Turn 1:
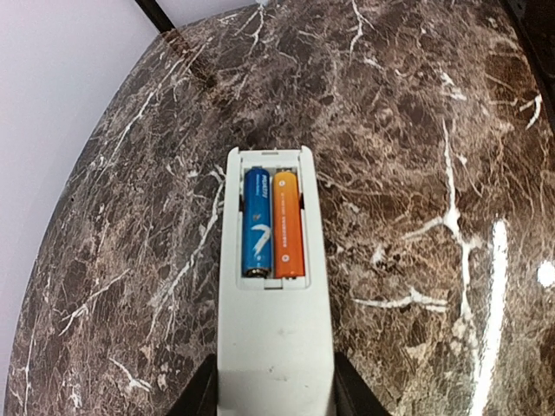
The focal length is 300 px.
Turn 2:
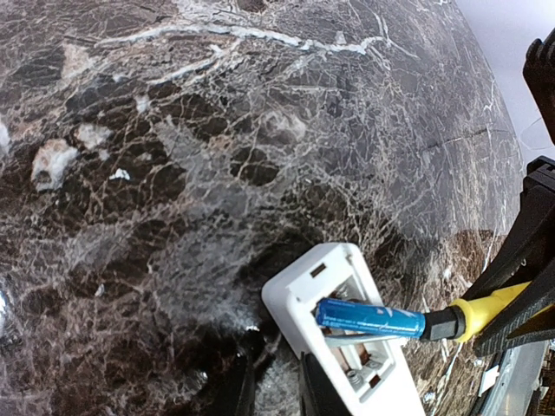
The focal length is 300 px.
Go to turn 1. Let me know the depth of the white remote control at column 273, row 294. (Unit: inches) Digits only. 3.6
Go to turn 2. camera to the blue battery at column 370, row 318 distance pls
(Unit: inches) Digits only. 3.7
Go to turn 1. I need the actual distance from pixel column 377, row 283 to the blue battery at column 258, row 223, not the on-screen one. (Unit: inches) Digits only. 5.6
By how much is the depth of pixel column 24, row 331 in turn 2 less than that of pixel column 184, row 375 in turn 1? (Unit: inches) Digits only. 6.7
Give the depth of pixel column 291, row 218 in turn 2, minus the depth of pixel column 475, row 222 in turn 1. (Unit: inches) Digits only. -3.2
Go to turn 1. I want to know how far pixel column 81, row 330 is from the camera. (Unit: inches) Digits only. 11.8
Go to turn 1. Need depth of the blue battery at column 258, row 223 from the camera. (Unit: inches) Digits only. 4.1
